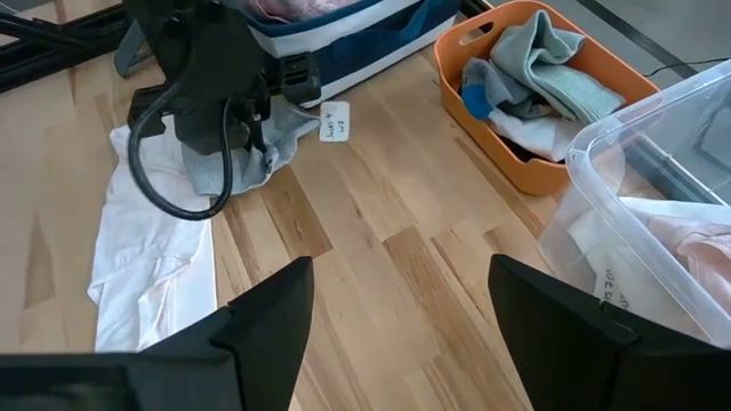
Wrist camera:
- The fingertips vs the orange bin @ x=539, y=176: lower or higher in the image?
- lower
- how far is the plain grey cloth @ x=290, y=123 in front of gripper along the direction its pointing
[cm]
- 35.3 centimeters
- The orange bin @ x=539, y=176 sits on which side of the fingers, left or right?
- right
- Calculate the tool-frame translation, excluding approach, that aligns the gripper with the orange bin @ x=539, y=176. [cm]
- right by 14.7 centimeters / down by 3.9 centimeters
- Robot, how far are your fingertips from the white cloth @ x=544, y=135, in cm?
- 30.9 centimeters
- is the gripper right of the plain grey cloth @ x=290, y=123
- yes
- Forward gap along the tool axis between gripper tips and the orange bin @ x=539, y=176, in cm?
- 24.2 centimeters
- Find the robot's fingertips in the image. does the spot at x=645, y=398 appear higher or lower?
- lower
